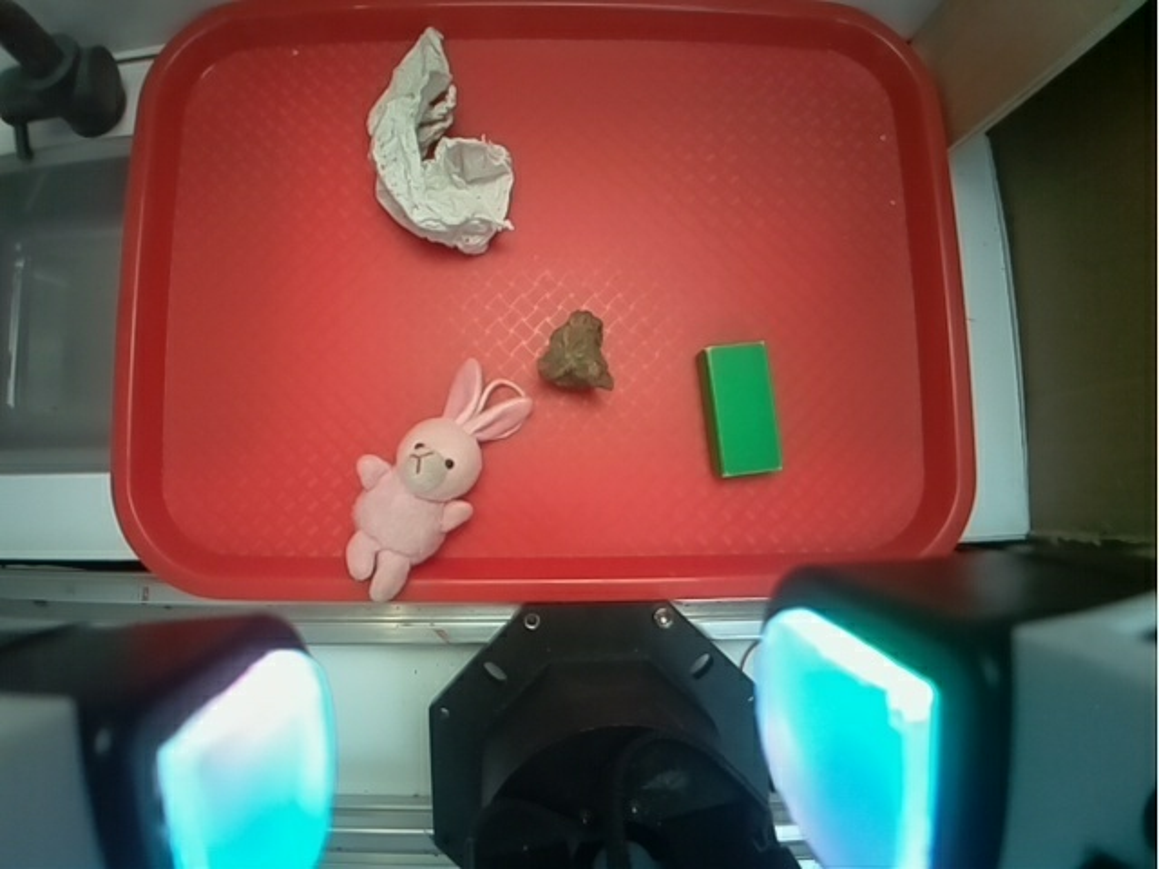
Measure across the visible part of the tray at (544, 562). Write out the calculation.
True size ~ 40.4 cm
Edges: (120, 300), (962, 300)
Size in the image = 962 - 120 = 842 px
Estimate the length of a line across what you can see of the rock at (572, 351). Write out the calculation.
True size ~ 2.5 cm
Edges: (544, 351), (602, 351)
Size in the image = 602 - 544 = 58 px
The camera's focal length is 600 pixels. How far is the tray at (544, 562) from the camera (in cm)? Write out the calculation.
Distance = focal length * true size / size in the image = 600 * 40.4 / 842 = 28.8 cm
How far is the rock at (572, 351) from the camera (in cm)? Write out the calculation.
Distance = focal length * true size / size in the image = 600 * 2.5 / 58 = 25.9 cm
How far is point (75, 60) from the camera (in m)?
0.270
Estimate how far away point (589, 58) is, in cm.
29.8
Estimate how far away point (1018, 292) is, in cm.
30.3
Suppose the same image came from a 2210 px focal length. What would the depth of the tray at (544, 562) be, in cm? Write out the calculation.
Distance = focal length * true size / size in the image = 2210 * 40.4 / 842 = 106.0 cm
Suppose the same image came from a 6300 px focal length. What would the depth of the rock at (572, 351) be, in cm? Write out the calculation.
Distance = focal length * true size / size in the image = 6300 * 2.5 / 58 = 271.6 cm
